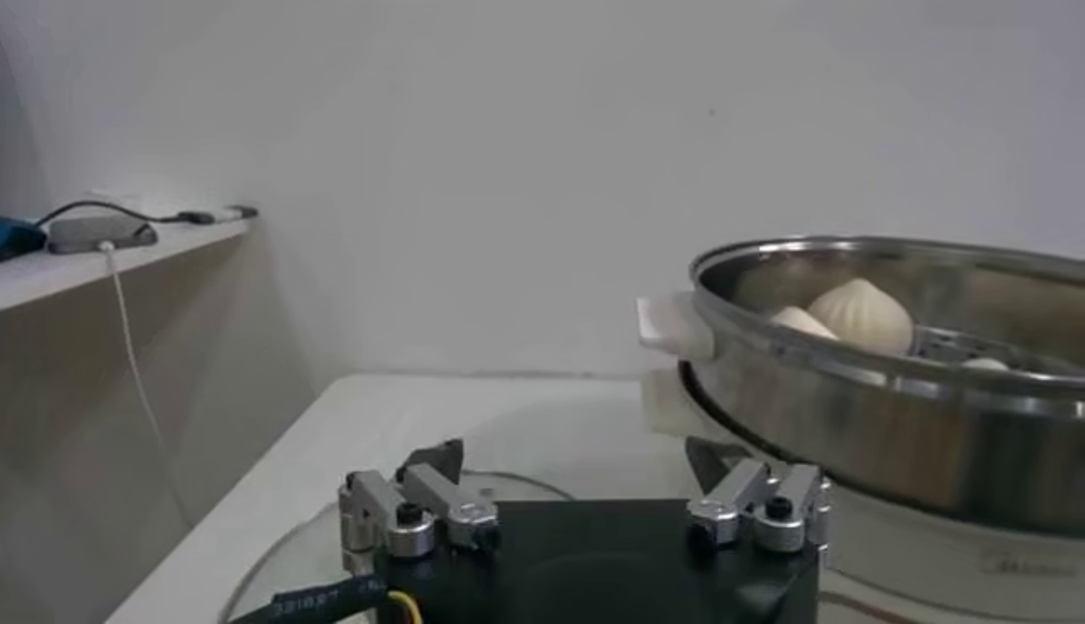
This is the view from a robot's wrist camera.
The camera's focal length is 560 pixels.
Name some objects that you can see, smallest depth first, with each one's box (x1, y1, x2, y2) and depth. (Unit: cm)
1. white steamed bun: [771, 307, 837, 339]; 37.0 cm
2. white steamed bun: [809, 278, 914, 356]; 41.2 cm
3. blue object: [0, 217, 46, 261]; 47.8 cm
4. gray power strip: [47, 215, 158, 254]; 51.0 cm

